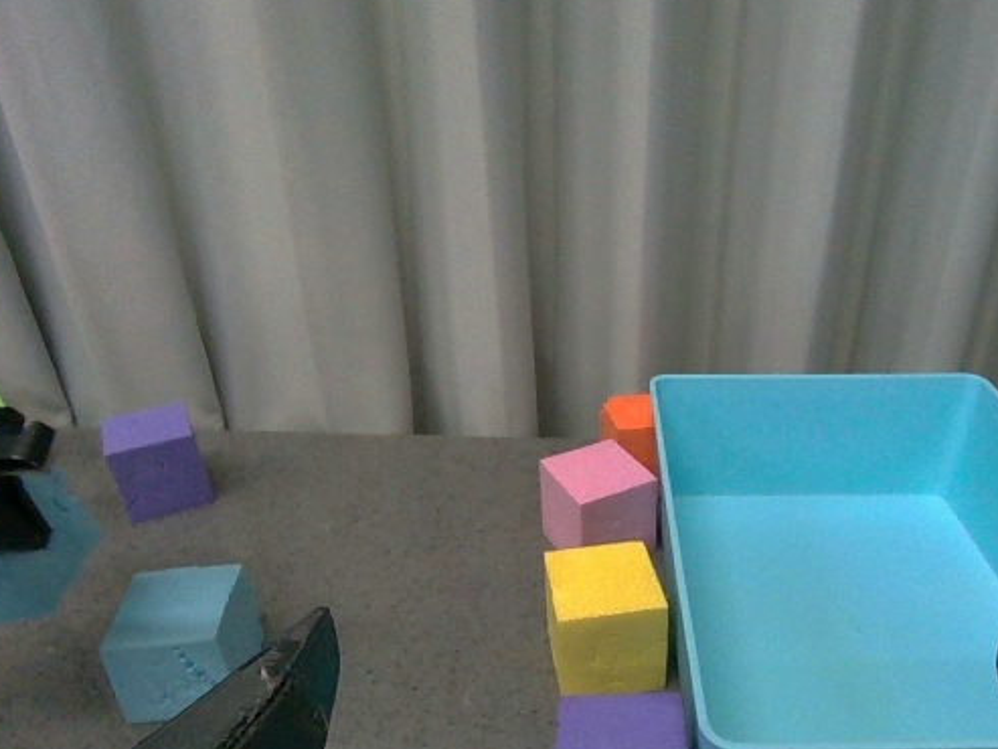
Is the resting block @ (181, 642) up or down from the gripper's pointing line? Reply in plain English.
You'd move down.

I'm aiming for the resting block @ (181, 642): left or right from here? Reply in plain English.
For the resting block @ (181, 642), it's left.

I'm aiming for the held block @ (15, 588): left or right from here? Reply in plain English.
For the held block @ (15, 588), it's left.

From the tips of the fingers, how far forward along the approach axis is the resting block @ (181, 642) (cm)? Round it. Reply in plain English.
Something like 23 centimetres.

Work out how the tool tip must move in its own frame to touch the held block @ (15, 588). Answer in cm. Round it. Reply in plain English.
You'd move 27 centimetres to the left, 17 centimetres down and 20 centimetres forward.

